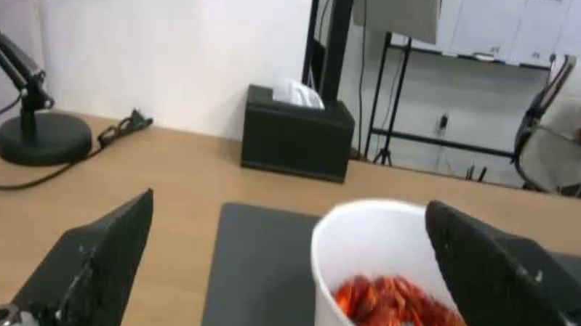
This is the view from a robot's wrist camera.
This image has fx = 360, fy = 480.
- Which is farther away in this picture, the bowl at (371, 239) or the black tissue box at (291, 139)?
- I'd go with the black tissue box.
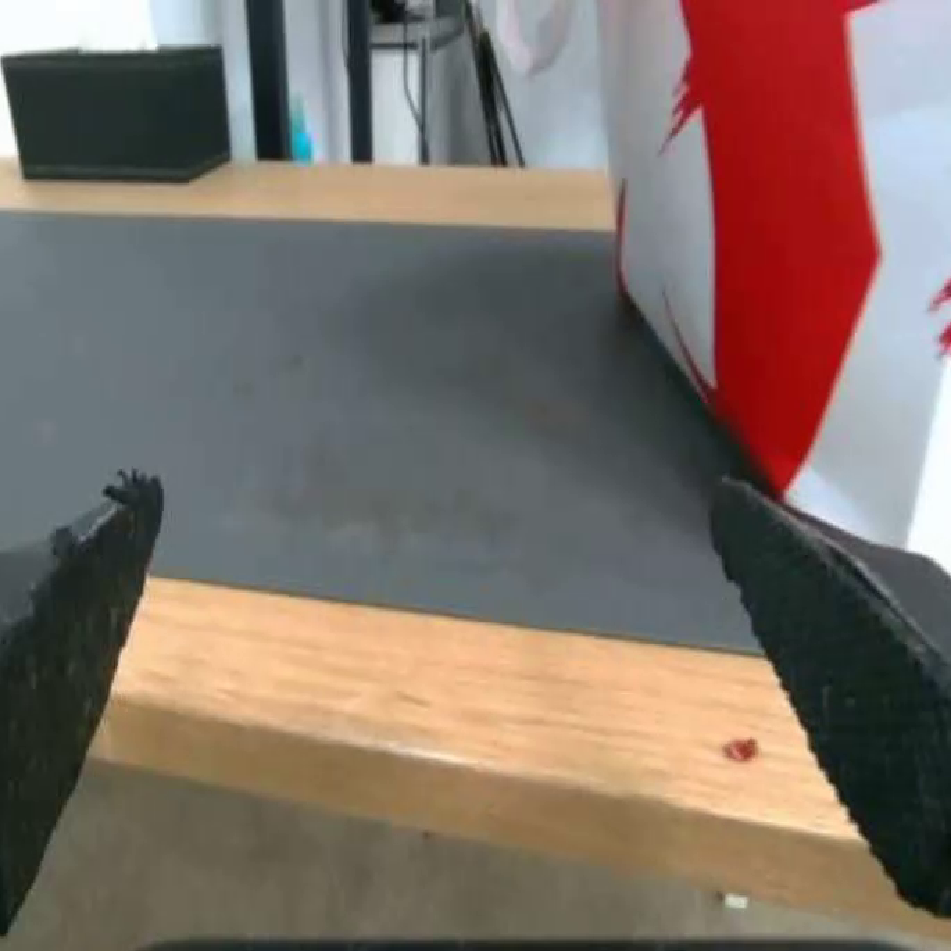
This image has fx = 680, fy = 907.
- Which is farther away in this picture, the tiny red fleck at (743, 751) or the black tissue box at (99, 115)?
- I'd go with the black tissue box.
